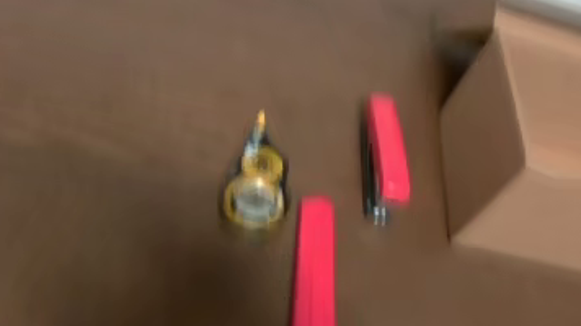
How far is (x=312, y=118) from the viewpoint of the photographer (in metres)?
0.43

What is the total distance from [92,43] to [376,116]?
0.22 metres

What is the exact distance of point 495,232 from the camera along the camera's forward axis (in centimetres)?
36.8

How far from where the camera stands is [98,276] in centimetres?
30.9

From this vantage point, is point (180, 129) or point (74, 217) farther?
point (180, 129)

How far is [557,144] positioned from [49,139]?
1.384 feet

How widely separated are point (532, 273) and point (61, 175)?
33.9 centimetres

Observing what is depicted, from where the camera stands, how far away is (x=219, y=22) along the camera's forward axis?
1.537 feet

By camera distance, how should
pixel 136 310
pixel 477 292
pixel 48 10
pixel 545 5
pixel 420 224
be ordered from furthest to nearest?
pixel 545 5 → pixel 48 10 → pixel 420 224 → pixel 477 292 → pixel 136 310

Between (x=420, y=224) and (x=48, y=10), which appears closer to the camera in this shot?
(x=420, y=224)

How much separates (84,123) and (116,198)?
0.06m

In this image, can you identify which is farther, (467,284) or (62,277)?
(467,284)

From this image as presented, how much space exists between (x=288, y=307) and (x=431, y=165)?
178mm

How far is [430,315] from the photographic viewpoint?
345 millimetres

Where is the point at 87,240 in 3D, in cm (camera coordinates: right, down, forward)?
(-12.0, 4.6, 32.0)

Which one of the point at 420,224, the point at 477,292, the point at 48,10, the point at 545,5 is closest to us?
the point at 477,292

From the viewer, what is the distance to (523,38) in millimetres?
395

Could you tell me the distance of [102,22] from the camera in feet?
1.42

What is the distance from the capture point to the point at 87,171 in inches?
13.67

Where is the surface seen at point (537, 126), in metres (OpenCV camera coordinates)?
(0.223, -0.033, 0.465)

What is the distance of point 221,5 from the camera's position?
0.48 metres

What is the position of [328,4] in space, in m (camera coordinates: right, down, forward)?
(0.039, -0.157, 0.526)

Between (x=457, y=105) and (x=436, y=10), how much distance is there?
183 millimetres
